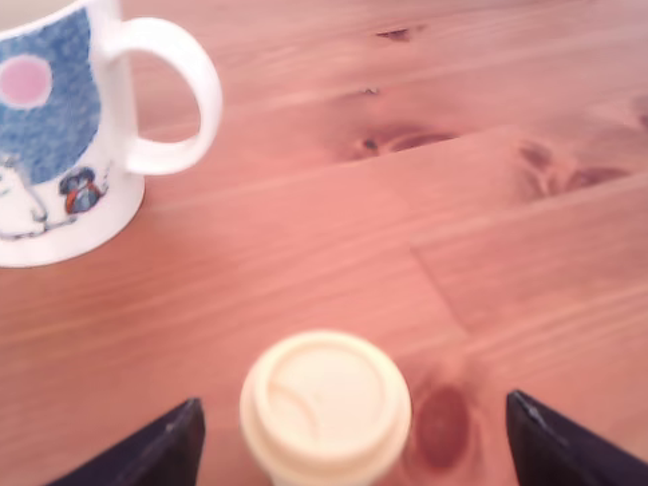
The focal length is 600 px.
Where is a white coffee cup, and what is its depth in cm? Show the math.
Pixel: (326, 400)
Edge pixels: (282, 341), (370, 485)
Size in pixels = √((370 - 282)² + (485 - 341)²) = 169 px
Real size ≈ 3.6 cm
Distance from the camera = focal length × real size / size in pixels = 600 × 3.6 / 169 = 12.8 cm
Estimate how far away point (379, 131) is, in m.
0.262
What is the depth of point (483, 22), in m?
0.332
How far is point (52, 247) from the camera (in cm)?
20.0
